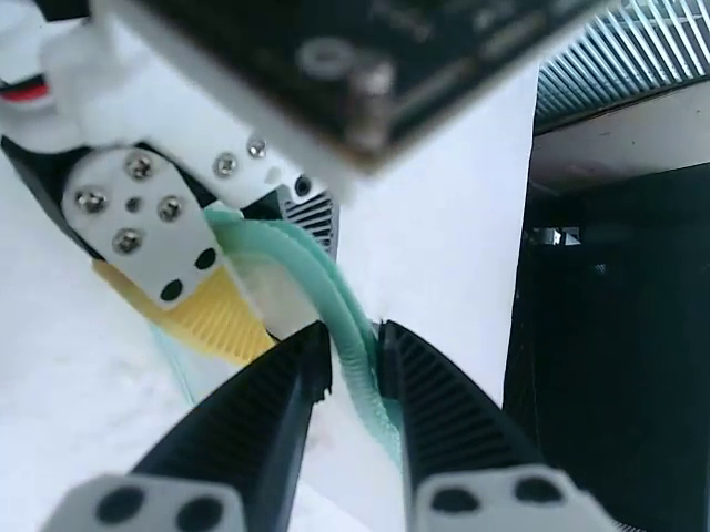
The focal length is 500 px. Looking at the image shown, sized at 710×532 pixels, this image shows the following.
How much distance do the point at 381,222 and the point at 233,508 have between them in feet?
1.051

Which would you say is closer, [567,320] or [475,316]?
[475,316]

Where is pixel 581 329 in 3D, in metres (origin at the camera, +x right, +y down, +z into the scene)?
(0.316, 0.093, 0.740)

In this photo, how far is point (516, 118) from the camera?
1.577ft

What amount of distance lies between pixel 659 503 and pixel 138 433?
619mm

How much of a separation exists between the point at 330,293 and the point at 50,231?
178 mm

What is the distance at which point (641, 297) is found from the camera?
0.683 m

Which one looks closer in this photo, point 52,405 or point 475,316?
point 52,405

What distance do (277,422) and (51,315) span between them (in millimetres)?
201

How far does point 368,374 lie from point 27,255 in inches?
7.60

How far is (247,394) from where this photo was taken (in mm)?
106

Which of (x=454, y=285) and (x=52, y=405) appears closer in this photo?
(x=52, y=405)

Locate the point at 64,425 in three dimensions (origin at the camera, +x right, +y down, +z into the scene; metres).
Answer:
(-0.153, 0.080, 0.254)

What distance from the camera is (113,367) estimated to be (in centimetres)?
26.7

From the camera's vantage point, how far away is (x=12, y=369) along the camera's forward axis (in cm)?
23.7

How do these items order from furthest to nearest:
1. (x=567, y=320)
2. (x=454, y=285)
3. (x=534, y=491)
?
1. (x=567, y=320)
2. (x=454, y=285)
3. (x=534, y=491)

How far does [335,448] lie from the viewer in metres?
0.375

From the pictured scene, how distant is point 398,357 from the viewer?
0.122m

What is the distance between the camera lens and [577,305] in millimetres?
756

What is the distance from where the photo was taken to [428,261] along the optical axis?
421mm

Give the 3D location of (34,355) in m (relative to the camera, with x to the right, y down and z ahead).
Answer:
(-0.161, 0.043, 0.243)

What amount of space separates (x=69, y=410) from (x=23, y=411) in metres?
0.020

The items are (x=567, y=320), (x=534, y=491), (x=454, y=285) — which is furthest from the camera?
(x=567, y=320)
